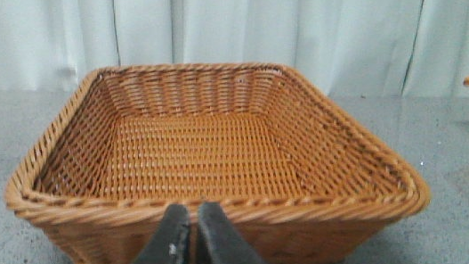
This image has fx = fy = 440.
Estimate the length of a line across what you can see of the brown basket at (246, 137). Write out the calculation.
Real size ≈ 24.3 cm
Edges: (8, 181), (396, 154)
Size in pixels = √((396 − 8)² + (181 − 154)²) = 389 px
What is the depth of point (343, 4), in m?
0.62
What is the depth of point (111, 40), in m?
0.64
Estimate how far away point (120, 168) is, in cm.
39.5
